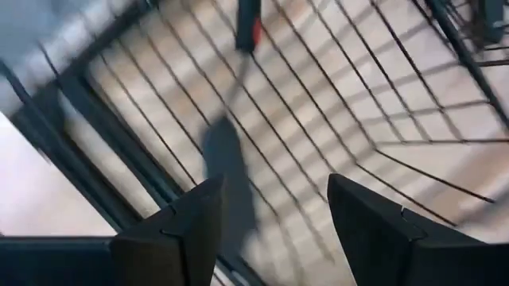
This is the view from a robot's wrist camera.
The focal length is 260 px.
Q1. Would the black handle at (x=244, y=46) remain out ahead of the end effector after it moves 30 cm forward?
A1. No

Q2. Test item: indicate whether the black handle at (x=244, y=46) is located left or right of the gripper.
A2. left

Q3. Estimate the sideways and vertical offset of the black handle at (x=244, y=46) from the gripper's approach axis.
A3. Left by 2.3 cm / up by 6.1 cm

